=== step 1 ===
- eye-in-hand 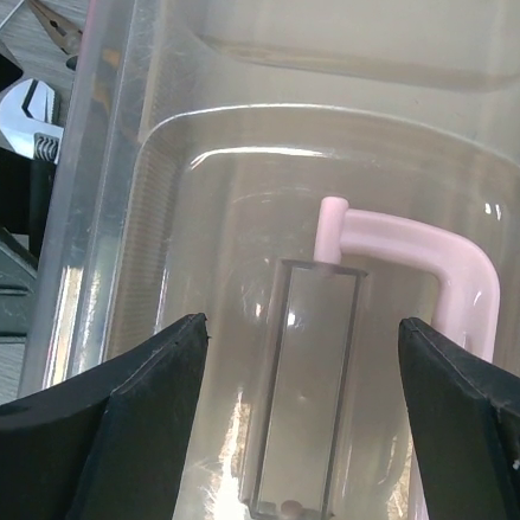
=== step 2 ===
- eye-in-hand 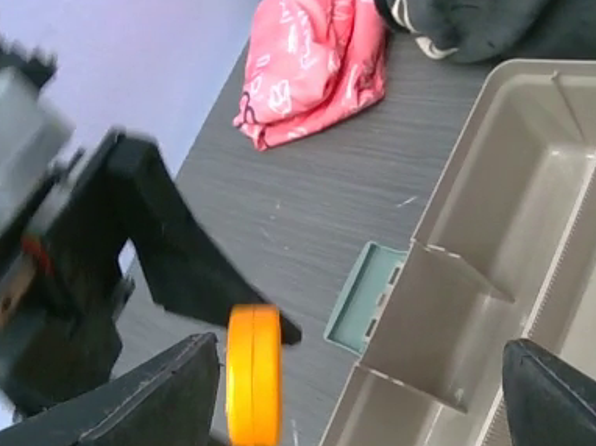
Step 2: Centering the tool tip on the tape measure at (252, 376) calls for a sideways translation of 0.043 m left.
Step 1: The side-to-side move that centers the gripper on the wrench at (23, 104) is 0.222 m left.
